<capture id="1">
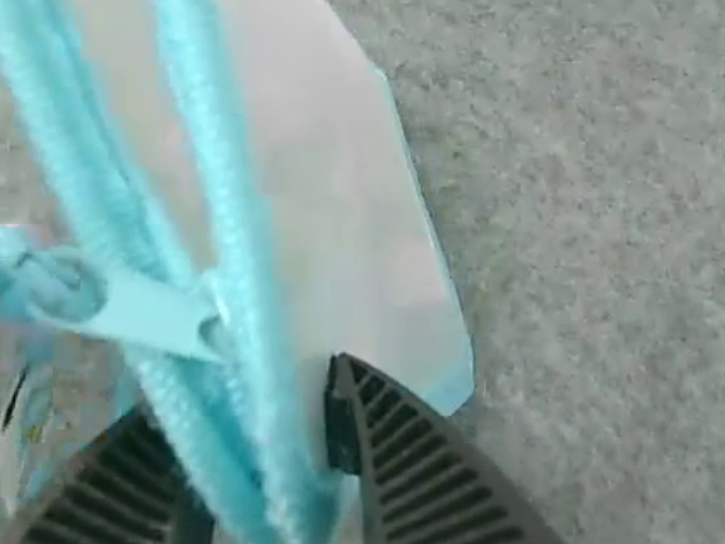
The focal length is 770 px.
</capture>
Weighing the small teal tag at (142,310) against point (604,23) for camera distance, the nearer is the small teal tag at (142,310).
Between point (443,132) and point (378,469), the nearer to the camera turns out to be point (378,469).
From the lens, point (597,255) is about 31 cm away.
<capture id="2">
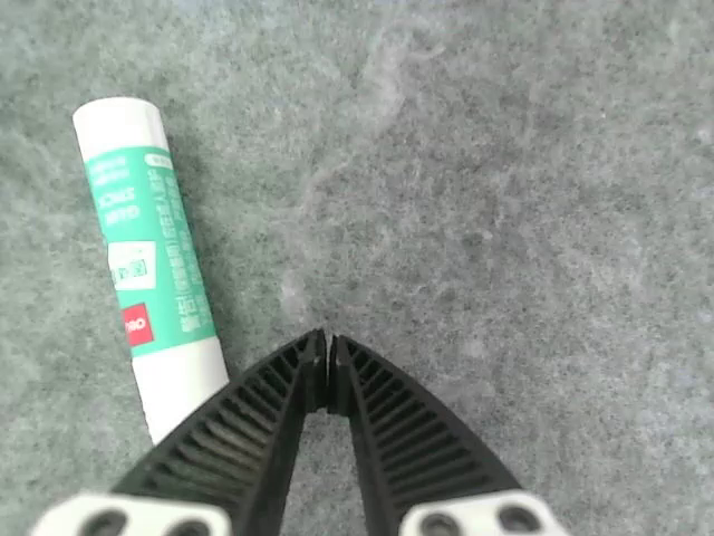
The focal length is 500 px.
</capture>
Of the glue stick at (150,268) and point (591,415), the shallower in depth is the glue stick at (150,268).
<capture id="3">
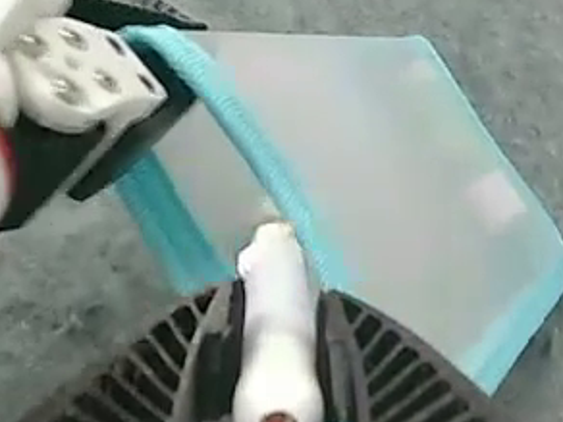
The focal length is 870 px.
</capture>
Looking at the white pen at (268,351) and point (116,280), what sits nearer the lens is the white pen at (268,351).
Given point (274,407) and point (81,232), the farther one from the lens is point (81,232).
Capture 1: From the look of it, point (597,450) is 28 cm from the camera.
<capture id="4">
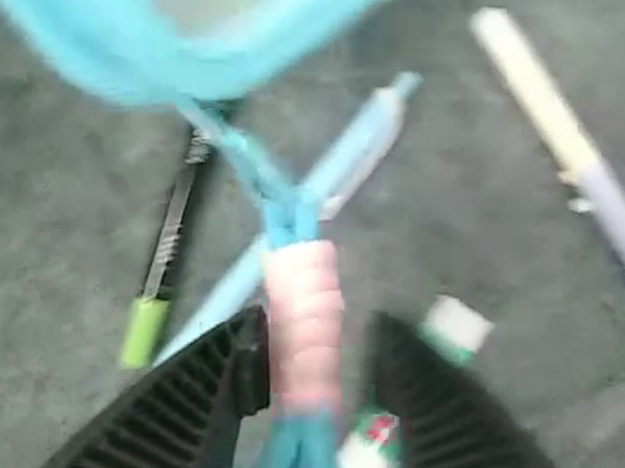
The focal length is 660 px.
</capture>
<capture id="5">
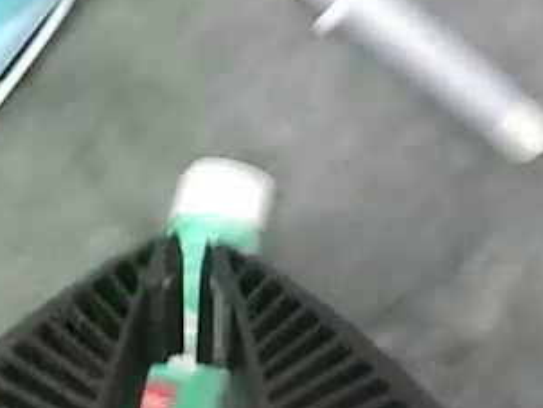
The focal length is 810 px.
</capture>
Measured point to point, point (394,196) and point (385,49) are 4 cm apart.
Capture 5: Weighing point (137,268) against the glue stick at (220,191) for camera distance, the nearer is point (137,268).
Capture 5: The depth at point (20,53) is 18 cm.
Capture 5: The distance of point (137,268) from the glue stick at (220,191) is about 6 cm.
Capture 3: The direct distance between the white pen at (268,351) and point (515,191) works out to 26 cm.
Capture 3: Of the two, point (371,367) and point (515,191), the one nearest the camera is point (371,367).
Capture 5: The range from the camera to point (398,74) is 22 cm.
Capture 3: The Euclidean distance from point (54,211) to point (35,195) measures 15 cm.
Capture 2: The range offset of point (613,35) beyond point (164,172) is 3 cm.
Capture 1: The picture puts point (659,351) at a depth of 30 cm.
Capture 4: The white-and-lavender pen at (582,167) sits 23 cm from the camera.
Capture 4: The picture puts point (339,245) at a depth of 24 cm.
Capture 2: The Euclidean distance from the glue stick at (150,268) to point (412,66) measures 9 cm.
